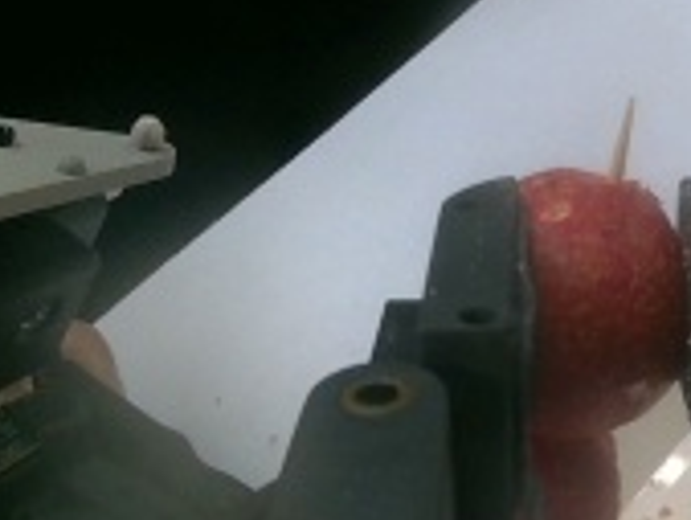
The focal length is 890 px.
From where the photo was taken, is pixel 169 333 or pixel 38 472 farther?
pixel 169 333

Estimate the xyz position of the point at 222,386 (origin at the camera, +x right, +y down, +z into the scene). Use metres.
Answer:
(-0.048, 0.051, 0.386)

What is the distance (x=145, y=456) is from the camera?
0.182m

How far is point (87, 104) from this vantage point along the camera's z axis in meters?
1.038

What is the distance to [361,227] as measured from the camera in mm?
415

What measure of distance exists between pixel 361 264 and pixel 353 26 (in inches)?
28.62

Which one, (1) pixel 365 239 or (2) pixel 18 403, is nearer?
(2) pixel 18 403

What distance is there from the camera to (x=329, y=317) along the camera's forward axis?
0.377 metres

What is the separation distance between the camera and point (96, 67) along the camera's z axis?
103.0cm

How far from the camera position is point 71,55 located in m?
1.023

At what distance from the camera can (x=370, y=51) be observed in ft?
3.524

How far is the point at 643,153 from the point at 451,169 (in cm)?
10.2

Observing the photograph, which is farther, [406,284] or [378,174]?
[378,174]

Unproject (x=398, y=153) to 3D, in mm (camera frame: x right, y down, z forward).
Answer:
(28, -54, 449)

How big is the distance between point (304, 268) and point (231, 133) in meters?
0.680

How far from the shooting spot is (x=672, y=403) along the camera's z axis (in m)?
0.228

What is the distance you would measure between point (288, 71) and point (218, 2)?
108 mm
